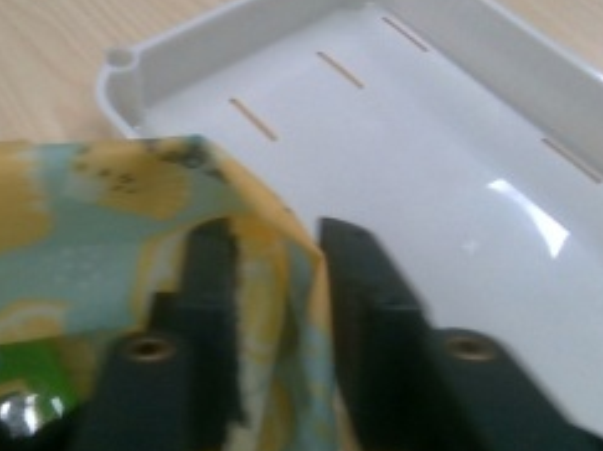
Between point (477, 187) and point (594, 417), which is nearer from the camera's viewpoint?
point (594, 417)

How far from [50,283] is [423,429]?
0.282ft

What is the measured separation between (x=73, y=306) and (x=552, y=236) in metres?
0.224

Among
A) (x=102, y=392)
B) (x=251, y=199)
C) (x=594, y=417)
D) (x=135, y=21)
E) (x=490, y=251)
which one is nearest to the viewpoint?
(x=102, y=392)

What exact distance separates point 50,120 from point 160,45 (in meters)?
0.066

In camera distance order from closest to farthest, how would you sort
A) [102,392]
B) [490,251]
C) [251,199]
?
[102,392] < [251,199] < [490,251]

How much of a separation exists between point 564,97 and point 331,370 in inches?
10.05

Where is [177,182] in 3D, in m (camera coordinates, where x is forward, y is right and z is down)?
(0.100, -0.024, -0.008)

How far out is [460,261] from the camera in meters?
0.251

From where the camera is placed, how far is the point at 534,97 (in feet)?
0.982

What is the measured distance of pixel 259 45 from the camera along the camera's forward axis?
0.948 ft

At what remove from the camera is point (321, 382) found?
0.275ft

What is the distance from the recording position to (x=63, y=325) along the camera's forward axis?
12.2cm

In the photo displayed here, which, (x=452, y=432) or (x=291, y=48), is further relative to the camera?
(x=291, y=48)

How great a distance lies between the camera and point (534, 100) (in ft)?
0.985

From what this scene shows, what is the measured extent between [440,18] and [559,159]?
0.328 ft

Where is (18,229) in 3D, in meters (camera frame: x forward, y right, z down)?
(0.104, -0.058, 0.001)

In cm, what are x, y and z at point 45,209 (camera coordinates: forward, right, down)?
(10.1, -5.1, -0.3)

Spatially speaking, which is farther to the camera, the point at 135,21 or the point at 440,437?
the point at 135,21

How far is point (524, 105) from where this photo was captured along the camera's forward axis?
30.5 cm

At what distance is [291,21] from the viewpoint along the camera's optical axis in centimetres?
29.6

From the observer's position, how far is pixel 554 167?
292mm

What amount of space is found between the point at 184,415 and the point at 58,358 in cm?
13.6
